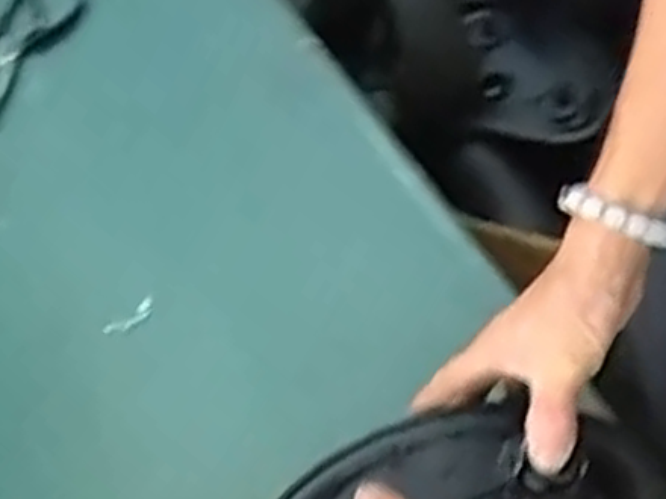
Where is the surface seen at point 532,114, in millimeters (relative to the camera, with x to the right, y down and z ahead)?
(198, -135, 1106)

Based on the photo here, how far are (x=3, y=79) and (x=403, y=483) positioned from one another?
0.47 m

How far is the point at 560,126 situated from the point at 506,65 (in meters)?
0.10

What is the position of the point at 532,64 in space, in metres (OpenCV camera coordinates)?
(0.199, -0.186, 1.119)

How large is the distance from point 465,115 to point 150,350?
422 millimetres

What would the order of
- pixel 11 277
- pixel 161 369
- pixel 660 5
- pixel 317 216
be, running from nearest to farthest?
1. pixel 660 5
2. pixel 11 277
3. pixel 161 369
4. pixel 317 216

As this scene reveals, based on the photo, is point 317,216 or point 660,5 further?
point 317,216

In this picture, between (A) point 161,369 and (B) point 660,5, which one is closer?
(B) point 660,5

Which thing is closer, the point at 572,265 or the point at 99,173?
the point at 572,265

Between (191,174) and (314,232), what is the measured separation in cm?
15.6

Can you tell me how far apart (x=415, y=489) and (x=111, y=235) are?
1.264ft

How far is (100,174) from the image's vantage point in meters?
0.88

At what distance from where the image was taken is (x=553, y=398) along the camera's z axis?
0.55 meters

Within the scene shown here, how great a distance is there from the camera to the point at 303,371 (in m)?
1.04

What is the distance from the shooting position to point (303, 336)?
1.05 metres

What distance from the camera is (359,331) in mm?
1085

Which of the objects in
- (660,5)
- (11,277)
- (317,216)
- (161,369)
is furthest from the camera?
(317,216)

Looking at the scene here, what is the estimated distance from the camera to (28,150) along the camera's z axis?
2.741 ft

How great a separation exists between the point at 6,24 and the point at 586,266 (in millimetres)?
553

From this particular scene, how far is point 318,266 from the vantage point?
41.81 inches

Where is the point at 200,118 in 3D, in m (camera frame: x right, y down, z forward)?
(-0.118, -0.117, 0.956)

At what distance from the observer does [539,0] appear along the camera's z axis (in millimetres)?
1102

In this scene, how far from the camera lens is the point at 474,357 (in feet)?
2.00
